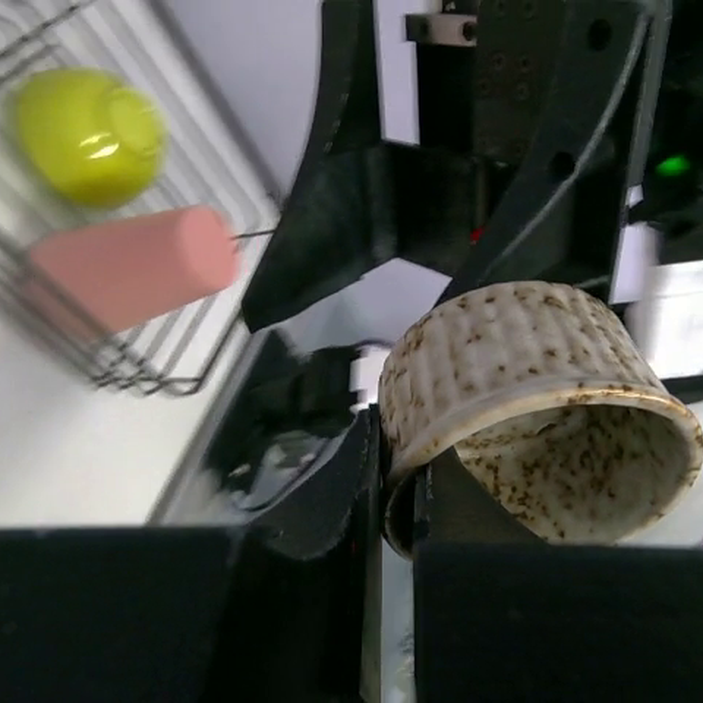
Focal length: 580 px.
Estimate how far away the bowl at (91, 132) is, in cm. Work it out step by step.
Actual size ≈ 10.2 cm
Edges: (90, 69), (90, 207)
Apparent size = 207 − 69 = 138 px
Distance from the camera = focal length × actual size ÷ apparent size = 580 × 10.2 ÷ 138 = 42.9 cm
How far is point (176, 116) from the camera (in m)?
0.599
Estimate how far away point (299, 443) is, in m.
0.654
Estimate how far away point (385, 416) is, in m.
0.123
